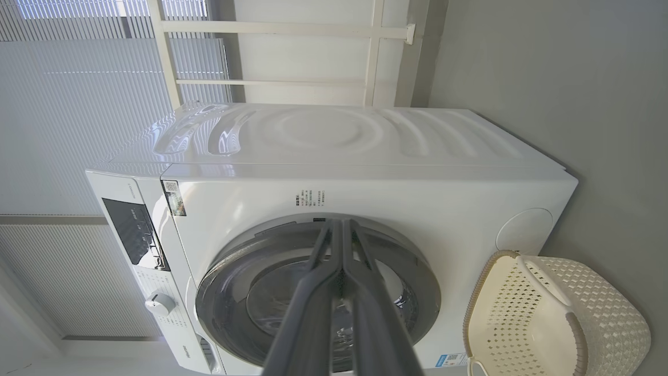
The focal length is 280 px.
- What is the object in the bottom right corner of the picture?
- It is a cream plastic basket with small holes in its sides.
- Determine the distance from the spot at pixel [180, 190] to the spot at pixel [356, 26]. I need it in centimetres. No need to be exact. Reply in plain English.
- It's about 82 centimetres.
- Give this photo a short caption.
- Gripper in front of a white front-loading washer
- Work out how far the basket at [556, 324] is from the machine at [367, 147]. I need it in centimetres. No need to be exact. Reply in plain English.
- Around 50 centimetres.
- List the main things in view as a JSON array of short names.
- ["washing machine", "laundry basket", "railing", "blinds", "floor", "gripper"]
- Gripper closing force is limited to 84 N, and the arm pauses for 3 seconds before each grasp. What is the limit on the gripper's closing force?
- 84 N
